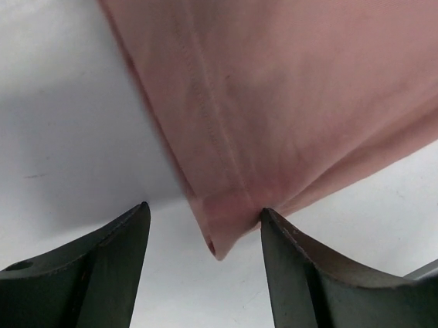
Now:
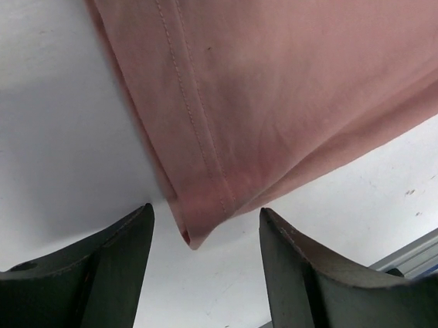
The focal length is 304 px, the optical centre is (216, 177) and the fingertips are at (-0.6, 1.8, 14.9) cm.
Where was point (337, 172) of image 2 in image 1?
[361, 184]
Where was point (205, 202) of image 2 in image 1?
[229, 214]
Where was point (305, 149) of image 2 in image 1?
[325, 163]
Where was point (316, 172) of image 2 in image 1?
[338, 184]
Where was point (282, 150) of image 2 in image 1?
[302, 165]
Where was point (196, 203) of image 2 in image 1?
[220, 215]
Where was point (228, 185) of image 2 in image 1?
[250, 199]
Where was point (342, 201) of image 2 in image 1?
[368, 212]
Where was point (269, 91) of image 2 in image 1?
[287, 111]
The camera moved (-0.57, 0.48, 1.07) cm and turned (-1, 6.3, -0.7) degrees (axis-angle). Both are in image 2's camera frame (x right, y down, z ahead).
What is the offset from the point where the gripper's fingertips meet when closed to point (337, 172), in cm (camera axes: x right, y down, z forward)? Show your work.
Same point in image 1: (361, 184)
Lens distortion: small
With the camera's turn undone = (361, 184) rotated by (1, -6.3, 0.7) degrees = (322, 180)
Shift in x = 322 - 337 = -15 px
Pixels from centre = 322 - 216 = 106 px
Depth = (focal length · move right - pixels from centre · move ahead) / shift = (304 · (-0.57) - 106 · 1.07) / (-15) = (-173.28 - 113.42) / (-15) = -286.7 / (-15) = 19.1 cm
Right of the camera = (x - centre x) · depth / focal length = (337 - 216) · 19.1 / 304 = 7.6 cm
Down from the camera = (y - centre y) · depth / focal length = (172 - 177) · 19.1 / 304 = -0.3 cm
From the fingertips = (right, down, depth) - fingertips = (7.6, -0.3, 19.1) - (-0.6, 1.8, 14.9) = (8.2, -2.1, 4.2) cm
Between the fingers? no
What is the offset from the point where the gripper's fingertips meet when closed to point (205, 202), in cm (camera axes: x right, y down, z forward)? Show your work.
Same point in image 1: (229, 214)
Lens distortion: small
With the camera's turn undone = (229, 214) rotated by (1, -6.3, 0.7) degrees = (195, 209)
Shift in x = 195 - 205 = -10 px
Pixels from centre = 195 - 216 = -21 px
Depth = (focal length · move right - pixels from centre · move ahead) / shift = (304 · (-0.57) - (-21) · 1.07) / (-10) = (-173.28 - (-22.47)) / (-10) = -150.81 / (-10) = 15.1 cm
Right of the camera = (x - centre x) · depth / focal length = (205 - 216) · 15.1 / 304 = -0.5 cm
Down from the camera = (y - centre y) · depth / focal length = (202 - 177) · 15.1 / 304 = 1.2 cm
From the fingertips = (right, down, depth) - fingertips = (-0.5, 1.2, 15.1) - (-0.6, 1.8, 14.9) = (0.1, -0.6, 0.2) cm
Between the fingers? yes
